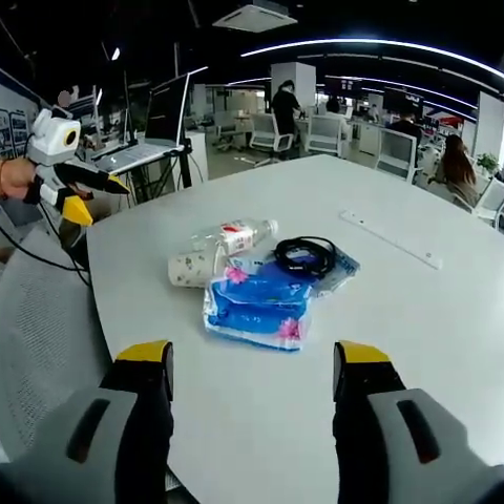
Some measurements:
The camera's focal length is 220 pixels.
1. Suppose the paper cup stays put and the white power strip gets nudged toward it. Seen from the camera, does the white power strip slide right or left?
A) right
B) left
B)
2. After turning the printed photo 360 degrees, which side of the paper cup is the white power strip on, left or right?
A) left
B) right
B)
